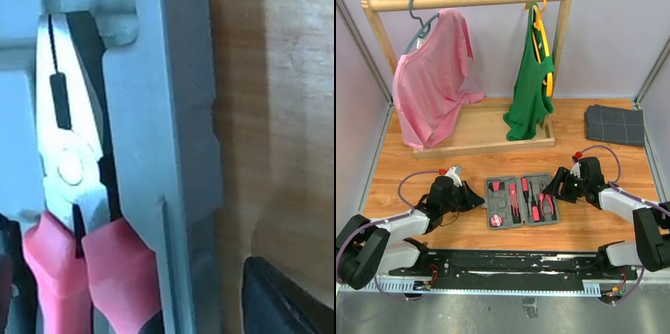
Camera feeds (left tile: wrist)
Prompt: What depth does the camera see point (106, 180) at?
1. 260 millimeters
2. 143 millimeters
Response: 2

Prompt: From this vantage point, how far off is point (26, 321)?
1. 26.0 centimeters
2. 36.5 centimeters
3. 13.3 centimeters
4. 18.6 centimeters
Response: 4

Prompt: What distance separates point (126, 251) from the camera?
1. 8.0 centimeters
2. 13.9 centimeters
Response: 2

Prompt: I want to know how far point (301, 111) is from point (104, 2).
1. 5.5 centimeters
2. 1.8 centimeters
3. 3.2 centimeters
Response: 1

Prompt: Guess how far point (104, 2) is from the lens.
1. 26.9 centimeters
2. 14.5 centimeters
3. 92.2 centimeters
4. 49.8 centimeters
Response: 2

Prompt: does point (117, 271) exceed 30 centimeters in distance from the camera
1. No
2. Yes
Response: 1

